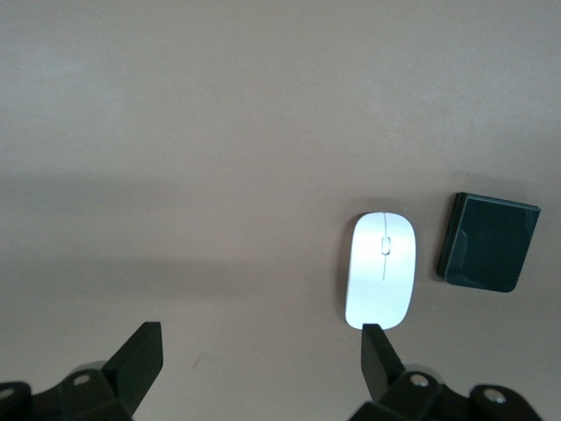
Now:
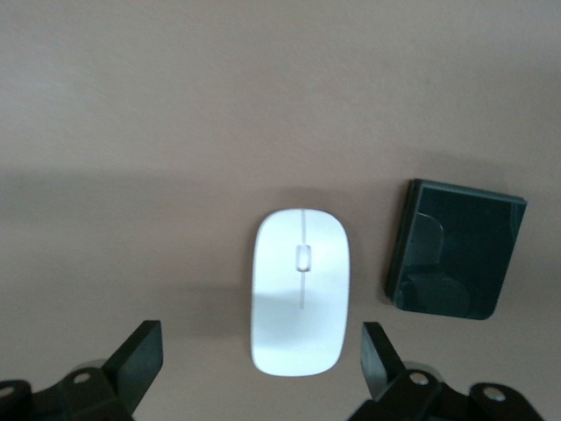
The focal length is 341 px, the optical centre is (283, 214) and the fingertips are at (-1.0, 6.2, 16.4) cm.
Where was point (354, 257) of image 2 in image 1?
[418, 247]
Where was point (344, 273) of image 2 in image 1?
[412, 257]
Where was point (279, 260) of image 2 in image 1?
[369, 247]
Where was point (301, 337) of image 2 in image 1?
[381, 301]
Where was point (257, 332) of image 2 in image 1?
[351, 298]
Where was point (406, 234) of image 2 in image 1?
[454, 231]
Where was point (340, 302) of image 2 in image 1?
[409, 278]
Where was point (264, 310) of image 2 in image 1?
[357, 282]
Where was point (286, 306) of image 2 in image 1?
[373, 278]
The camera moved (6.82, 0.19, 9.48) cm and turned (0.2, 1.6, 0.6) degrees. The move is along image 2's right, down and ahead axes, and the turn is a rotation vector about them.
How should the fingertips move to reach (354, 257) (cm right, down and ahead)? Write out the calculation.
Match in image 1: (418, 247)
Lens distortion: small
Corrected for the turn = (418, 247) rotated by (-0.2, -1.6, -0.6) degrees = (407, 246)
Parallax in x = 407 - 354 = 53 px
Pixels from centre = 407 - 283 = 124 px
Depth = (focal length * move right - pixels from centre * move ahead) / parallax = (341 * 6.82 - 124 * 9.48) / 53 = (2325.62 - 1175.52) / 53 = 1150.1 / 53 = 21.7 cm
Right of the camera = (x - centre x) * depth / focal length = (354 - 283) * 21.7 / 341 = 4.5 cm
Down from the camera = (y - centre y) * depth / focal length = (257 - 214) * 21.7 / 341 = 2.7 cm
From the fingertips = (right, down, depth) - fingertips = (4.5, 2.7, 21.7) - (-1.0, 6.2, 16.4) = (5.5, -3.5, 5.3) cm
Would closing now pinch that exact spot? no
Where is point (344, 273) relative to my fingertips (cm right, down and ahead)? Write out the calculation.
Match in image 1: (412, 257)
Lens distortion: small
Corrected for the turn = (412, 257) rotated by (-0.2, -1.6, -0.6) degrees = (402, 256)
Parallax in x = 402 - 344 = 58 px
Pixels from centre = 402 - 283 = 119 px
Depth = (focal length * move right - pixels from centre * move ahead) / parallax = (341 * 6.82 - 119 * 9.48) / 58 = (2325.62 - 1128.12) / 58 = 1197.5 / 58 = 20.6 cm
Right of the camera = (x - centre x) * depth / focal length = (344 - 283) * 20.6 / 341 = 3.7 cm
Down from the camera = (y - centre y) * depth / focal length = (273 - 214) * 20.6 / 341 = 3.6 cm
From the fingertips = (right, down, depth) - fingertips = (3.7, 3.6, 20.6) - (-1.0, 6.2, 16.4) = (4.7, -2.6, 4.2) cm
Would closing now pinch that exact spot? no
